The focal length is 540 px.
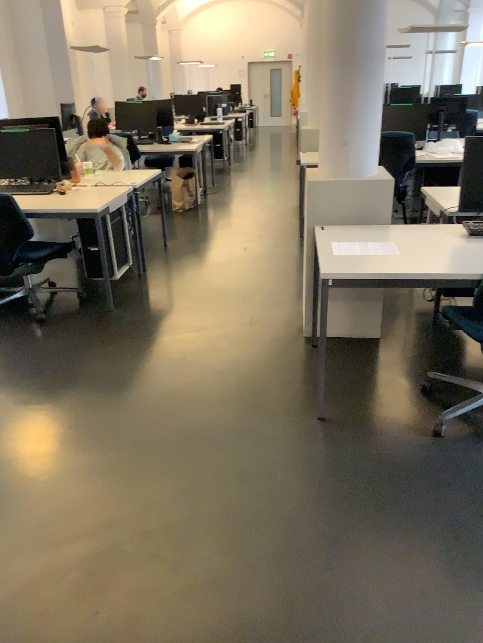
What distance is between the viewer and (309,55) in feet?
9.51

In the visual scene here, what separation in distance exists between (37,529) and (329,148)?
7.78 feet

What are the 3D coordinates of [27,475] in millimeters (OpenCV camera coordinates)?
(-877, 662, 2215)

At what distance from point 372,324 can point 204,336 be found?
1071mm

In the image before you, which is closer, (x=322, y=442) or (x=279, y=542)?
(x=279, y=542)

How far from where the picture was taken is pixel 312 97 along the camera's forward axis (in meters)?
3.01

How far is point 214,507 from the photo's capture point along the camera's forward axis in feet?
6.63

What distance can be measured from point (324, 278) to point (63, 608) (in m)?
1.53

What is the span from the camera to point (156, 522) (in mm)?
1960

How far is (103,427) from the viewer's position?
8.28 ft

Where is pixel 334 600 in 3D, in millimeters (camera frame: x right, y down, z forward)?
(288, 876, 1645)

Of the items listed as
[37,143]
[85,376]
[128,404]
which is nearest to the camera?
[128,404]

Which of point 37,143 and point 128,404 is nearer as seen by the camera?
point 128,404

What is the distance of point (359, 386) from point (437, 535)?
1.01 metres

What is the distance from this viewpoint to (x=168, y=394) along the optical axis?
279 centimetres

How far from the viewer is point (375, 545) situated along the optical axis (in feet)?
6.01

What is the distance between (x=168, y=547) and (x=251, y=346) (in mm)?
1558

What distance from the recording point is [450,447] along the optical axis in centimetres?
230

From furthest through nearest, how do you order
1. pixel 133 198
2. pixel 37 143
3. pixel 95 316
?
pixel 133 198 > pixel 37 143 > pixel 95 316

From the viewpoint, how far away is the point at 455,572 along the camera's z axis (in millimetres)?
1724

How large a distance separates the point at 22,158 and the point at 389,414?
130 inches

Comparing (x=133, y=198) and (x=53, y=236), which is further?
(x=133, y=198)

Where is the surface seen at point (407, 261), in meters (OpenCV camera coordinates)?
(0.73, -0.23, 2.33)
